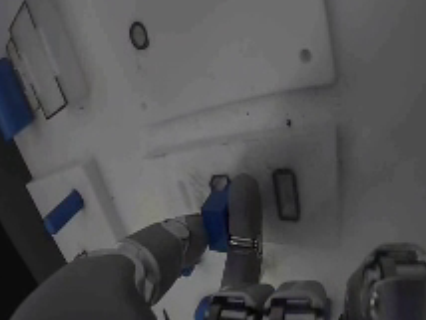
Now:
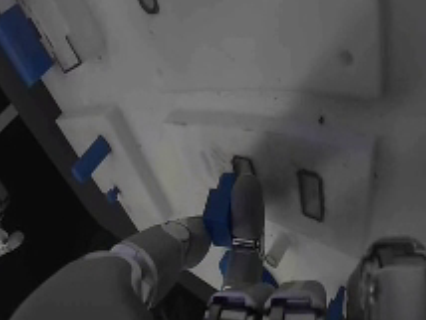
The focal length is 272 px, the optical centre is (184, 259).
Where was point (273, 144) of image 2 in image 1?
[249, 153]
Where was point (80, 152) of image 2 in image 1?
[48, 211]
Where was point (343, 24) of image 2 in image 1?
[302, 30]
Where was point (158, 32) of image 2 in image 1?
[146, 67]
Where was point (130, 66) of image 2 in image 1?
[112, 111]
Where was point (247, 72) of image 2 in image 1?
[226, 88]
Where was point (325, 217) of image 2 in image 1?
[300, 217]
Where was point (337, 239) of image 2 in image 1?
[312, 238]
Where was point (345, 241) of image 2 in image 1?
[319, 239]
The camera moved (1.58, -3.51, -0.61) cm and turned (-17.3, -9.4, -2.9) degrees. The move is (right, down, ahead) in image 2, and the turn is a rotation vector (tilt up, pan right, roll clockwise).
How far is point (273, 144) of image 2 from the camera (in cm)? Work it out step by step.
In image 1: (249, 153)
Lens distortion: too large to triangulate
Depth by eye ≈ 10.9 cm
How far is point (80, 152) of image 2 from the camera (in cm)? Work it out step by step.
In image 1: (48, 211)
Lens distortion: too large to triangulate
Depth by eye ≈ 29.5 cm
